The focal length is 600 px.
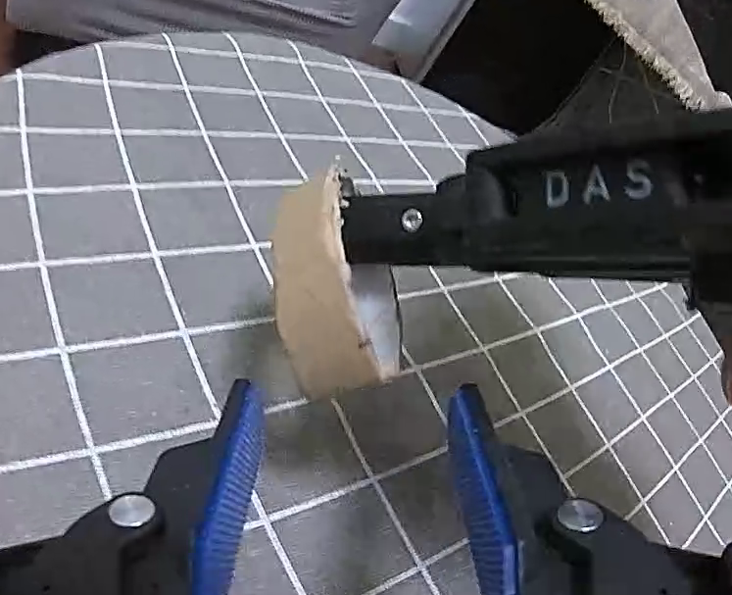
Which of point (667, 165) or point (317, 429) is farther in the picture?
point (317, 429)

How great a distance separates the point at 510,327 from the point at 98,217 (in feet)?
0.596

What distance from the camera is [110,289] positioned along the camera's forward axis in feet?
0.595

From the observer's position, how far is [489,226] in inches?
4.08

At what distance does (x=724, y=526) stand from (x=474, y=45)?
1455 millimetres

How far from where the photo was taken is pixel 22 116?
0.661 ft

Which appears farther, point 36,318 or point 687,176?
point 36,318

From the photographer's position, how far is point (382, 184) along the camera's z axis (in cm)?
29.4

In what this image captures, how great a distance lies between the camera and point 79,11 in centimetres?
84.4

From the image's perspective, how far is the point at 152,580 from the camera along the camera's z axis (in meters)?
0.070

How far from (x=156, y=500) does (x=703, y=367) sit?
365mm

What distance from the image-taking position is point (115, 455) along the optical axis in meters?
0.151

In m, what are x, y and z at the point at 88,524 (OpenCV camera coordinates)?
(-0.039, 0.033, 0.074)

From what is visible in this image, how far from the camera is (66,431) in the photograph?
147mm

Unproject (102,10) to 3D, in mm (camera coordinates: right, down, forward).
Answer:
(-443, -473, 854)

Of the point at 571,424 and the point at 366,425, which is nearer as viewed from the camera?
the point at 366,425

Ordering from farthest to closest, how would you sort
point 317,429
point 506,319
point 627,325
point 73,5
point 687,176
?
point 73,5 → point 627,325 → point 506,319 → point 317,429 → point 687,176

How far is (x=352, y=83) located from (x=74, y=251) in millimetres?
217

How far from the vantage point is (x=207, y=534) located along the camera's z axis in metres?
0.079

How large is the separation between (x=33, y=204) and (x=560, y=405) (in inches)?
8.96

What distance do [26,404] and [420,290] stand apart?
16.5 centimetres

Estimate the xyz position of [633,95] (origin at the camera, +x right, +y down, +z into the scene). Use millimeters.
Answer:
(751, -549, 1494)

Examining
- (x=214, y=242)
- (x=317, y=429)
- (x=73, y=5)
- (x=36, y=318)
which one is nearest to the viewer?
(x=36, y=318)
